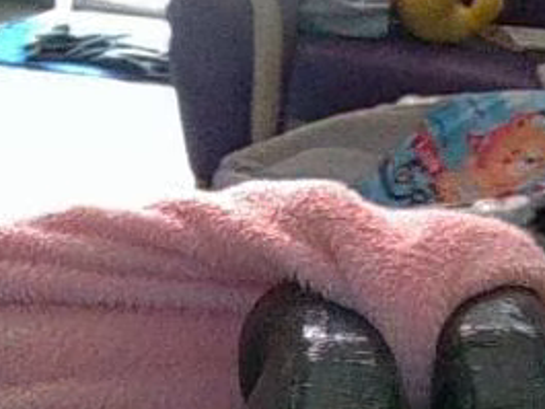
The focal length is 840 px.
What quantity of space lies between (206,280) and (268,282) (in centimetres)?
1.1

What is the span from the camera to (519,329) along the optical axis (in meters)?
0.076

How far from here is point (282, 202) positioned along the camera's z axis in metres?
0.102

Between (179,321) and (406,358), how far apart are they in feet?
0.122

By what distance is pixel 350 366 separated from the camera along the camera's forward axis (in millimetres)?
72

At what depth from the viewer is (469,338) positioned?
0.076 m

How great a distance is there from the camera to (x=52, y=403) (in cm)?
10.6

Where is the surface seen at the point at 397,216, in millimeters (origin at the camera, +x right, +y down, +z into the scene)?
(14, 1, 95)

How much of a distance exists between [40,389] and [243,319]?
0.027 m

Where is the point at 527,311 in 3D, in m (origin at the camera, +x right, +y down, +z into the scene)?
(0.025, 0.010, 0.080)

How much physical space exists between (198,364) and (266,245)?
0.019 m

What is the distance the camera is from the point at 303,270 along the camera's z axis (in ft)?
0.303

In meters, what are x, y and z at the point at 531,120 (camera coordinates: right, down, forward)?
(0.409, -0.133, 1.308)

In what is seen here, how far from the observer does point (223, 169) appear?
1325mm

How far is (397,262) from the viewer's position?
0.284 ft

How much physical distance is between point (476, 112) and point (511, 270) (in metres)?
1.313

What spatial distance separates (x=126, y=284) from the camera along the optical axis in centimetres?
11.1
